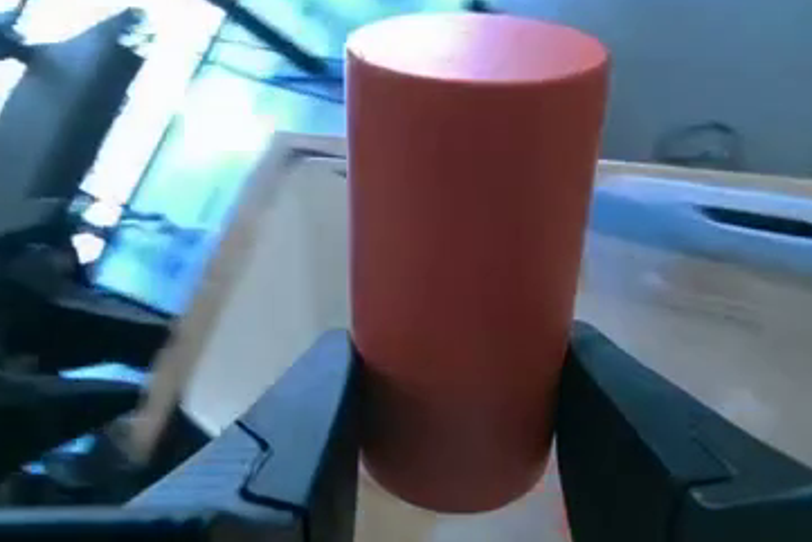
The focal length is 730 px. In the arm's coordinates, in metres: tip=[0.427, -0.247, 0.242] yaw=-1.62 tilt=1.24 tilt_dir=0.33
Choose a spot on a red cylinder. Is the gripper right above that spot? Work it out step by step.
Red cylinder: pixel (475, 255)
Going straight down, the gripper lands at: (449, 359)
Gap right in the picture ≈ 0.023 m
Gap up in the picture ≈ -0.008 m, ignoring height (the point only appears above the landing spot because of the viewpoint)
Picture right, in the arm's axes = (cos(yaw), sin(yaw)) = (cos(-1.62), sin(-1.62)) = (-0.049, -0.999)
Picture up, in the arm's axes = (-sin(yaw), cos(yaw)) = (0.999, -0.049)
Move = gap right × picture right + gap up × picture up = 0.023 × (-0.049, -0.999) + (-0.008) × (0.999, -0.049) = (-0.009, -0.023) m
New position = tip + move = (0.427, -0.247) + (-0.009, -0.023) = (0.418, -0.270) m
Distance to move = √((-0.009)² + (-0.023)²) = 0.025 m
Lined up (within 0.02 m)? 0.025 ≥ 0.02, so no
